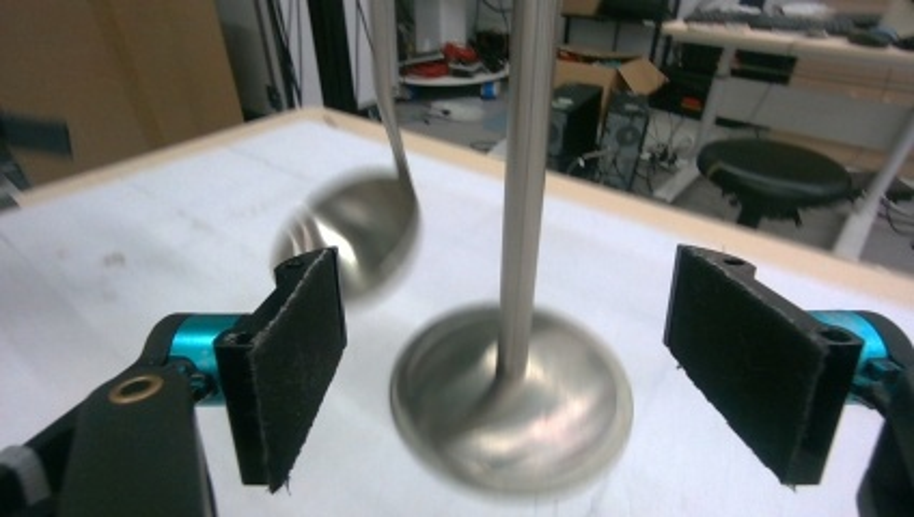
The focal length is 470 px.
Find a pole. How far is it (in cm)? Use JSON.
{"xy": [529, 184], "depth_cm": 21.3}
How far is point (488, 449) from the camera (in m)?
0.251
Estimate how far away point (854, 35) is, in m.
1.146
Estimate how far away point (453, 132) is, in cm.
253.3
